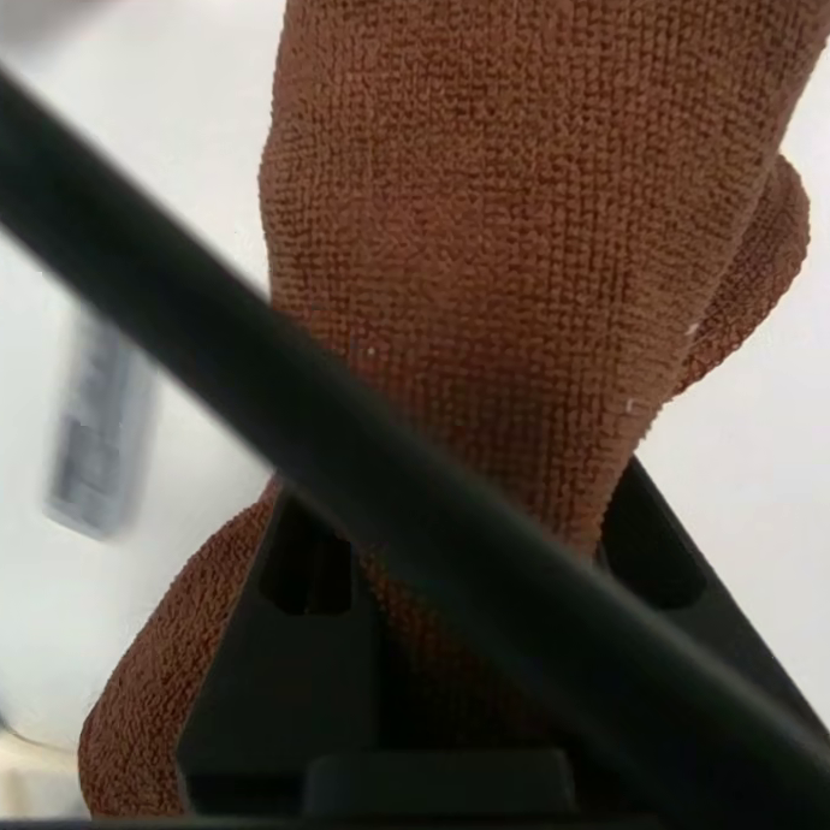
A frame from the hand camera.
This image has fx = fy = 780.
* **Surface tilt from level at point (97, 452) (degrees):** 5
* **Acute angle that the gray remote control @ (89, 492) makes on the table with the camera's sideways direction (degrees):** 75
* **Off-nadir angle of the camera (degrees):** 19
